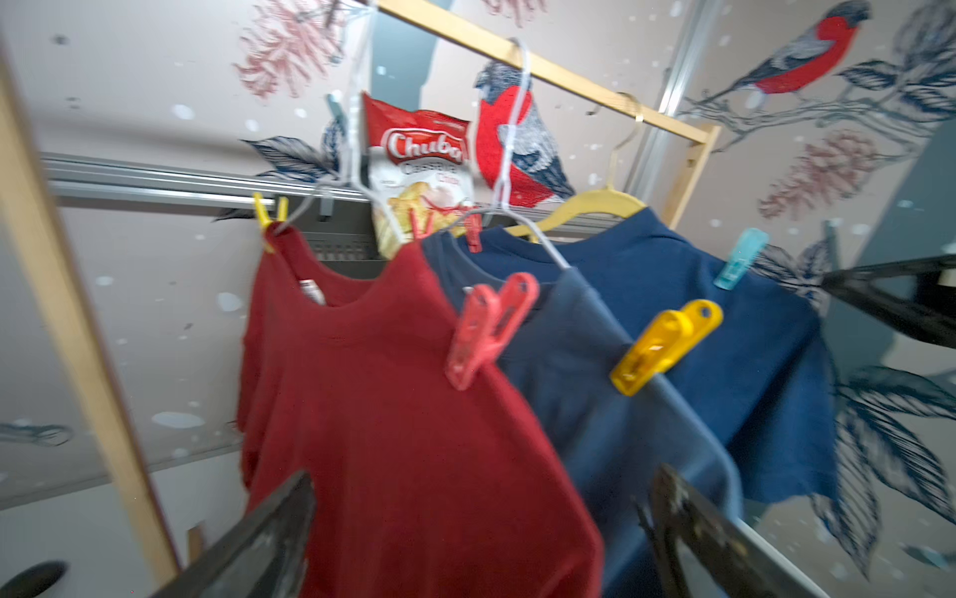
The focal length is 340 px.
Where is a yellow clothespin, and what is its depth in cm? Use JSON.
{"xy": [675, 331], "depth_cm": 13.6}
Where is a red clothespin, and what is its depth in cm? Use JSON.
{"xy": [493, 312], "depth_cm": 12.0}
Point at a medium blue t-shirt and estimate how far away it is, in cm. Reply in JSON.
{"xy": [752, 378], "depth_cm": 32.0}
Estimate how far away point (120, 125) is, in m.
0.38
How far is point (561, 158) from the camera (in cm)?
73.3
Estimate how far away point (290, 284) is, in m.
0.27
